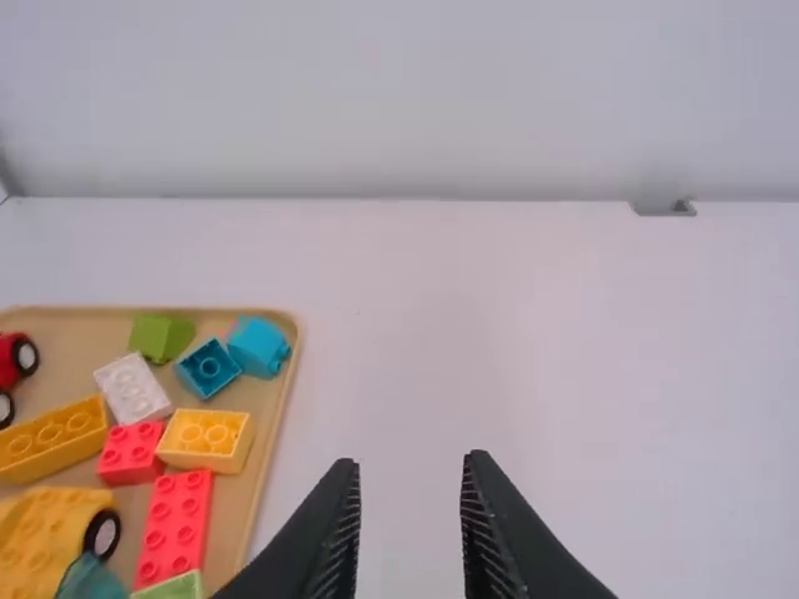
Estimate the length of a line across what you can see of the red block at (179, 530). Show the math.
Actual size ~ 3.6 cm
Endpoints: (144, 525), (205, 535)
Apparent size = sqrt((205 - 144)**2 + (535 - 525)**2) = 62 px
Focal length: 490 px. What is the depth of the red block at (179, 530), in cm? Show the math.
Distance = focal length * actual size / apparent size = 490 * 3.6 / 62 = 28.5 cm
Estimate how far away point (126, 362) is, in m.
0.355
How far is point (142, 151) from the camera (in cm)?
55.7
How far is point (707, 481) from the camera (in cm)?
29.8
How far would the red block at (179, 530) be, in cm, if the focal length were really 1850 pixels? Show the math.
Distance = focal length * actual size / apparent size = 1850 * 3.6 / 62 = 107.4 cm
